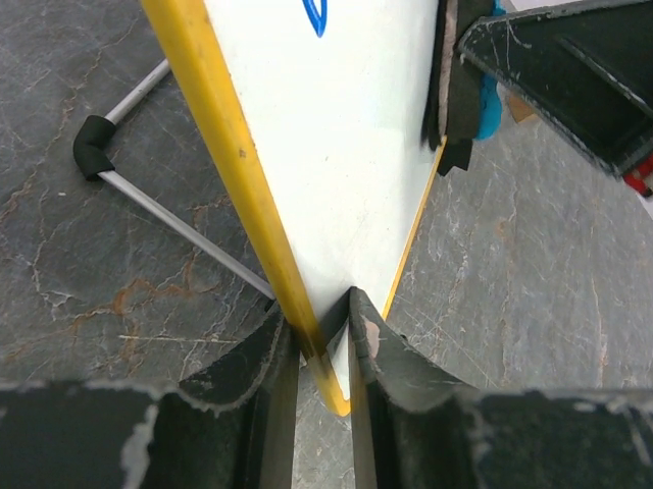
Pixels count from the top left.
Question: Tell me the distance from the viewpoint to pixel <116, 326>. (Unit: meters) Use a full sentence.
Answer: Measured from the camera, pixel <116, 326> is 0.16 meters away.

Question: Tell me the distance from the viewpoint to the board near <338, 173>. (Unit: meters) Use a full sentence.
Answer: Measured from the camera, the board near <338, 173> is 0.11 meters away.

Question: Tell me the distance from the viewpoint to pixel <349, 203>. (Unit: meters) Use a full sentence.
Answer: Measured from the camera, pixel <349, 203> is 0.12 meters away.

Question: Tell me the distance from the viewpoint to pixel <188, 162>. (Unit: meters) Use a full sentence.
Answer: Measured from the camera, pixel <188, 162> is 0.20 meters away.

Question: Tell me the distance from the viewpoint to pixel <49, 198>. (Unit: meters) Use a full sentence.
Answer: Measured from the camera, pixel <49, 198> is 0.16 meters away.

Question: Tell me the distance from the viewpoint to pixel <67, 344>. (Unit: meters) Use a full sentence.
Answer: Measured from the camera, pixel <67, 344> is 0.15 meters away.

